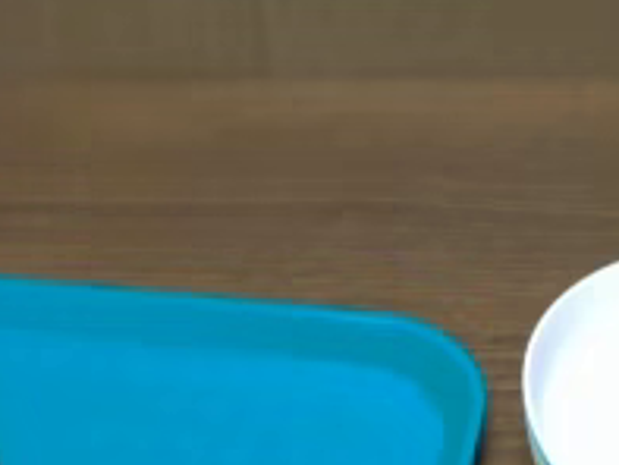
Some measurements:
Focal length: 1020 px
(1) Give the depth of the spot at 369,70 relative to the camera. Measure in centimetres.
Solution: 63.1 cm
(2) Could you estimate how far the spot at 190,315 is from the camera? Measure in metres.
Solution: 0.416 m
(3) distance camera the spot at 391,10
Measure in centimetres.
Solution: 60.7 cm
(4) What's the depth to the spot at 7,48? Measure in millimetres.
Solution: 683 mm
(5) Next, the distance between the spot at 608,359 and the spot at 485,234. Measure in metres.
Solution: 0.112 m
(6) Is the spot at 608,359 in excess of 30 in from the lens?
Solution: nope
